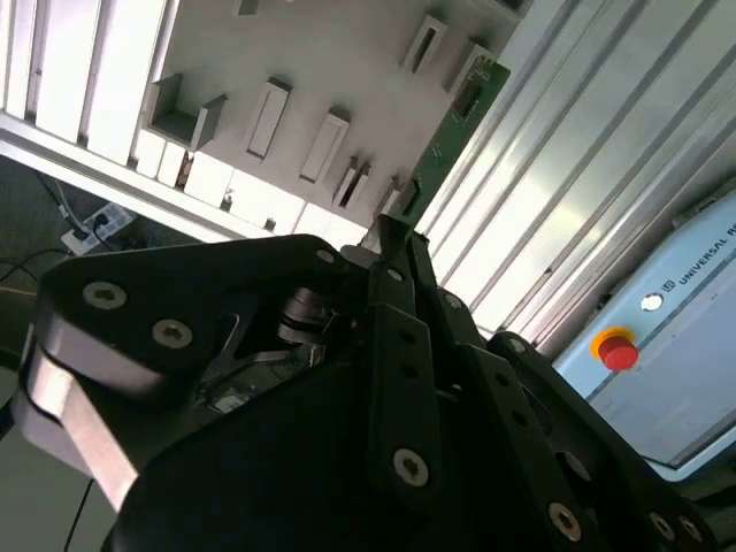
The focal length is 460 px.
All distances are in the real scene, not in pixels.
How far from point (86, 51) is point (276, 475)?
1.222 feet

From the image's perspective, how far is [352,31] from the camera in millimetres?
305

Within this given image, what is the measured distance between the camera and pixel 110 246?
128.9cm

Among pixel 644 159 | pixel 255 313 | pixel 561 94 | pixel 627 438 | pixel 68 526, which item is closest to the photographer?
pixel 255 313

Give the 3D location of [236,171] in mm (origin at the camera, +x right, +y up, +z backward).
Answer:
(-105, 82, -367)

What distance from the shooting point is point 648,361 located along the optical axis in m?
0.41

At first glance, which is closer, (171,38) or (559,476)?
(559,476)

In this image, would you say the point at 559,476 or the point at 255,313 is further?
the point at 255,313

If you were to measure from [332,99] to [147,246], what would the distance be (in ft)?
3.74

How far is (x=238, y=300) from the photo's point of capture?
0.09m

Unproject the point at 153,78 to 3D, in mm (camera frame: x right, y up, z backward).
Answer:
(-157, 143, -332)

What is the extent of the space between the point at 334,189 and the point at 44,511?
1.68 metres

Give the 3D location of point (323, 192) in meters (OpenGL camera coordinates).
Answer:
(-0.034, 0.065, -0.363)

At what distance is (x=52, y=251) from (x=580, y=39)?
4.881 ft

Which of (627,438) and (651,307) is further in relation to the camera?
(627,438)

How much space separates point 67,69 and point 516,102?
13.02 inches

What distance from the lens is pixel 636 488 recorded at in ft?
0.28

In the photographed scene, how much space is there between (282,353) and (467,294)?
0.33 metres

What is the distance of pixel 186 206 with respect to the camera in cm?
38.2

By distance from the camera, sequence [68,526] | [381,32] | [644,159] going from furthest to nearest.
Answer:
[68,526] → [644,159] → [381,32]

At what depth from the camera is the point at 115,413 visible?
66 millimetres

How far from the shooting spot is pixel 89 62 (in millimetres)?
326

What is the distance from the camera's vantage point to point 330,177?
14.02 inches
